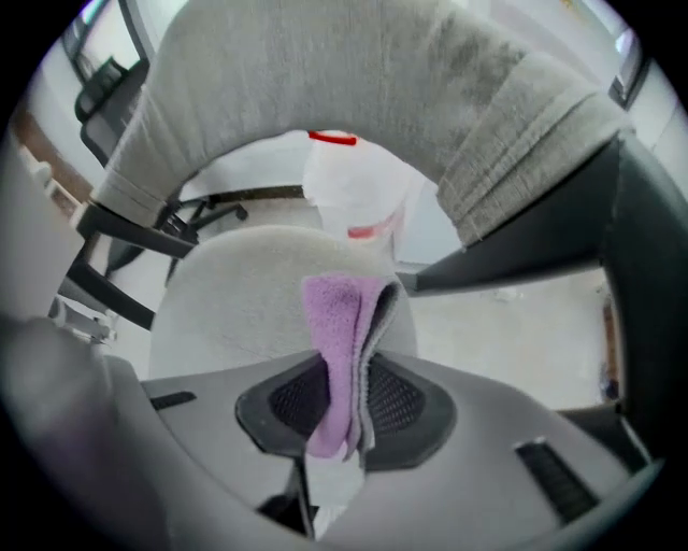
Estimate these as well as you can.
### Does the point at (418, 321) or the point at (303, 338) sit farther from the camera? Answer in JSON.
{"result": "point at (418, 321)"}

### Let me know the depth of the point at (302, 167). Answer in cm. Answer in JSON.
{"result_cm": 67.3}

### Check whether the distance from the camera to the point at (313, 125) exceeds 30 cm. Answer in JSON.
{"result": false}

